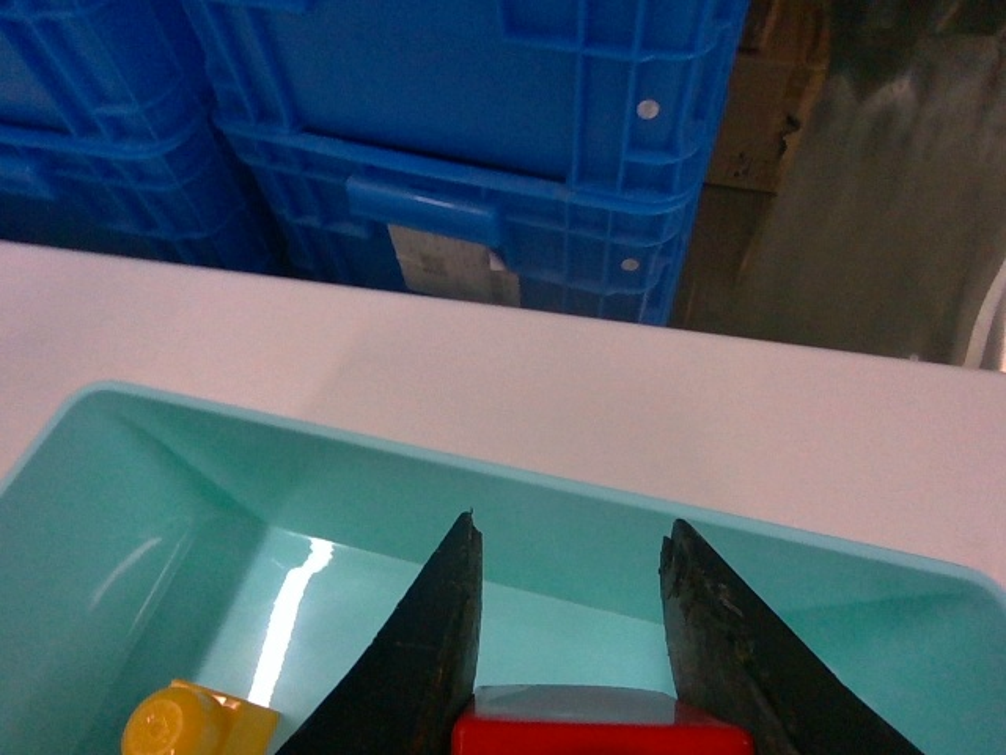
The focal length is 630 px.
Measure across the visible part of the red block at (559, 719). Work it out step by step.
Actual size ≈ 3.2 cm
Endpoints: (459, 719), (717, 719)
Size in the image = 717 - 459 = 258 px
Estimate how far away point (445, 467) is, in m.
0.200
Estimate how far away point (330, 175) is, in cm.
41.2
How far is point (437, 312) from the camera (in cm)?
37.9
